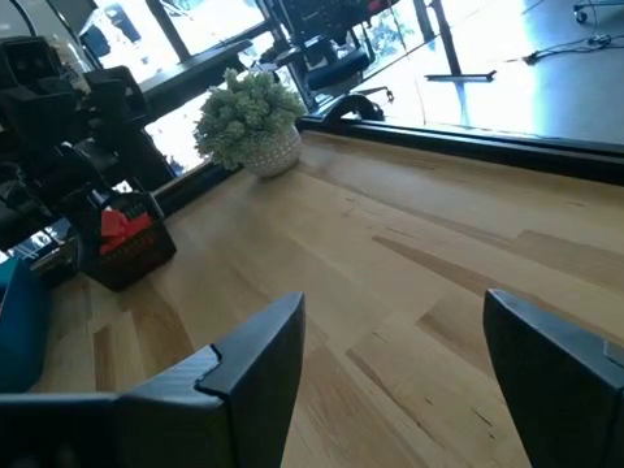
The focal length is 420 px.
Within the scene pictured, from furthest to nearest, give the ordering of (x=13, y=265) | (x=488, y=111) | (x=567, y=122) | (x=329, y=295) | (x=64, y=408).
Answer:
(x=488, y=111) > (x=567, y=122) > (x=13, y=265) > (x=329, y=295) > (x=64, y=408)

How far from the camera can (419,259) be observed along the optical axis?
0.333 meters

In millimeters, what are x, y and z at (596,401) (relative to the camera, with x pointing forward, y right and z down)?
(59, 43, 25)

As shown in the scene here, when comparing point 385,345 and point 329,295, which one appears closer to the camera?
point 385,345

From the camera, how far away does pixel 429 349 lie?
0.259 m

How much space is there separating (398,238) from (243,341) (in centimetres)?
30.5

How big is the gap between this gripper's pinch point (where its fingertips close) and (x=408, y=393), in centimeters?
15.6

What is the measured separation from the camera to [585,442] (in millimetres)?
62

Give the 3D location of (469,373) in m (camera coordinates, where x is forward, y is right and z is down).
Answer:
(0.232, 0.090, 0.080)

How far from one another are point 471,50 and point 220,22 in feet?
6.994

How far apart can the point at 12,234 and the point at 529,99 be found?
256.1 centimetres

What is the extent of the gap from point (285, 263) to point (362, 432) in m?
0.209

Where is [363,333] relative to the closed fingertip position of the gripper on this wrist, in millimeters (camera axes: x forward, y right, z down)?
(190, 14, 52)

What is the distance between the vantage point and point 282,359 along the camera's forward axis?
0.277 feet

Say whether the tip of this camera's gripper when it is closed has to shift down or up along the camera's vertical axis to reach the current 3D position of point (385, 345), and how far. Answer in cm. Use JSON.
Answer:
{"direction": "down", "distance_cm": 5.6}

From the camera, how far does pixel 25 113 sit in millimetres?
446

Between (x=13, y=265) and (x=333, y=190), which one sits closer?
(x=333, y=190)

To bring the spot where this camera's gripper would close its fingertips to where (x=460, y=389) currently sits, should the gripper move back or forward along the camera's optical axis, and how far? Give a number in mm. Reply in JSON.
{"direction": "forward", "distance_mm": 120}

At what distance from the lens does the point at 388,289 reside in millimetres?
321

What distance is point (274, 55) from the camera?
2.435 meters

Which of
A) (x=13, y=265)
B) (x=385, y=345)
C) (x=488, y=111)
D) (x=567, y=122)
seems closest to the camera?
(x=385, y=345)

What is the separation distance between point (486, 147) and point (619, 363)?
1.231ft

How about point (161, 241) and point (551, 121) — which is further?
point (551, 121)

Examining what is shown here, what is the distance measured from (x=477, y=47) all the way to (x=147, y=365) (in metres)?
3.941

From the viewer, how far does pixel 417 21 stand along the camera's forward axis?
382.2 cm

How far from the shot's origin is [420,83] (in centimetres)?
346.7

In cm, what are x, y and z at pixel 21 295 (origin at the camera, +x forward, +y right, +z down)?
(52.7, -33.5, 7.2)
